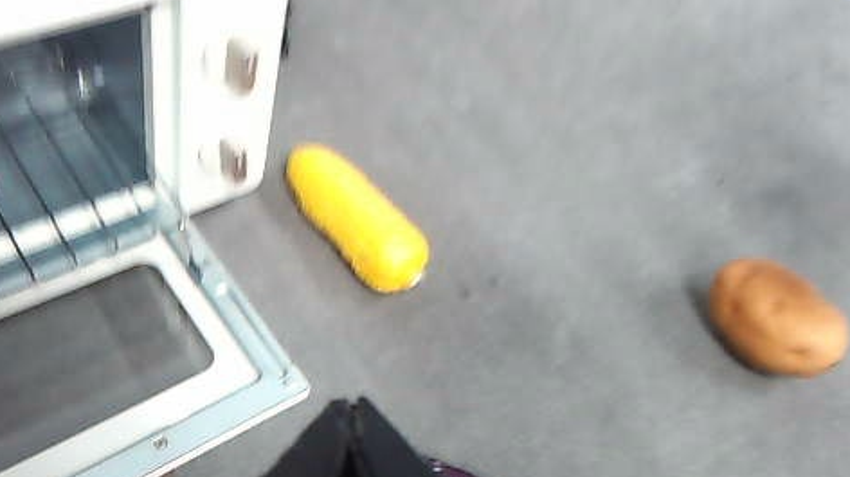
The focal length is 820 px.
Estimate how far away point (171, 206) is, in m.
0.53
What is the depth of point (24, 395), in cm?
47.6
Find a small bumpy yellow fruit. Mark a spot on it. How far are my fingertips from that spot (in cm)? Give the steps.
Where the fingertips would meet: pixel (355, 456), depth: about 12.3 cm
Small bumpy yellow fruit: pixel (384, 249), depth: about 53.7 cm
Forward = object depth - fingertip depth = 53.7 - 12.3 = 41.4 cm
Right of the fingertips: about 2.3 cm
Down from the fingertips: about -3.7 cm
Distance = sqrt(forward^2 + right^2 + down^2) = sqrt(41.4^2 + 2.3^2 + (-3.7)^2) = 41.6 cm
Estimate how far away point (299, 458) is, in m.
0.11
